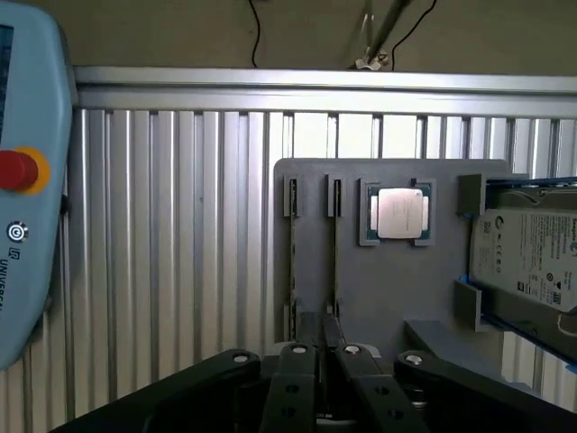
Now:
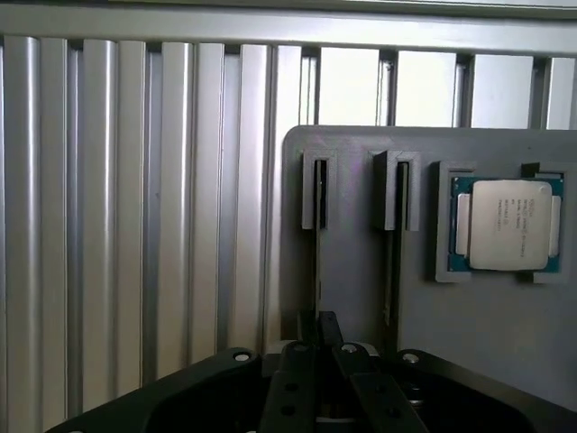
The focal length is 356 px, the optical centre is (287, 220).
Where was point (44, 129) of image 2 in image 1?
[135, 163]
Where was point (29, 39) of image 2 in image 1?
[127, 111]
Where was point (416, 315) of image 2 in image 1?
[352, 265]
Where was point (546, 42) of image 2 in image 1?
[424, 106]
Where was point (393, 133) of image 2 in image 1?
[335, 161]
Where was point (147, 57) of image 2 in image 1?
[195, 121]
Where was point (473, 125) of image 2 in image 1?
[383, 156]
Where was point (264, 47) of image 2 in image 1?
[262, 113]
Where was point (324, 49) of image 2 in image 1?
[296, 113]
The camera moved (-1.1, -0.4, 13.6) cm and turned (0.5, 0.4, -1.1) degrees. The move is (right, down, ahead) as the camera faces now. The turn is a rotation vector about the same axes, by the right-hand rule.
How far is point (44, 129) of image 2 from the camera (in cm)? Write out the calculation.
In image 1: (135, 163)
Lens distortion: small
Corrected for the turn = (135, 163) rotated by (-0.5, -0.4, 1.1) degrees = (133, 163)
Shift in x = 133 − 44 = 89 px
Pixels from centre = 133 − 287 = -154 px
Depth = (focal length × move right − pixels from centre × move ahead) / shift = (356 × (-1.1) − (-154) × 13.6) / 89 = (-391.6 − (-2094.4)) / 89 = 1702.8 / 89 = 19.1 cm
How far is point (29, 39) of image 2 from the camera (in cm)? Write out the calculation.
In image 1: (127, 111)
Lens distortion: small
Corrected for the turn = (127, 111) rotated by (-0.5, -0.4, 1.1) degrees = (127, 111)
Shift in x = 127 − 29 = 98 px
Pixels from centre = 127 − 287 = -160 px
Depth = (focal length × move right − pixels from centre × move ahead) / shift = (356 × (-1.1) − (-160) × 13.6) / 98 = (-391.6 − (-2176)) / 98 = 1784.4 / 98 = 18.2 cm
